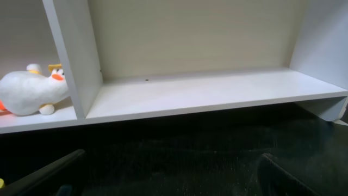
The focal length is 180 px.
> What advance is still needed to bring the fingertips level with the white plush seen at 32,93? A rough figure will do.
18 centimetres
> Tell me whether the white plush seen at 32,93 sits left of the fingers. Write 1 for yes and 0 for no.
1
